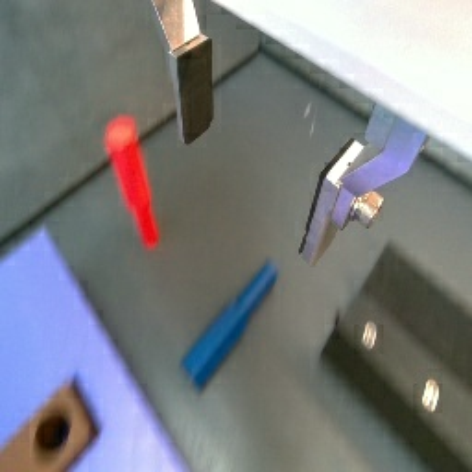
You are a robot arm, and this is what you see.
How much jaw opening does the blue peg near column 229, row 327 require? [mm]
21 mm
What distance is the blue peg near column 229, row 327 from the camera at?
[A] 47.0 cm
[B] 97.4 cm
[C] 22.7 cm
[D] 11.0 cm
C
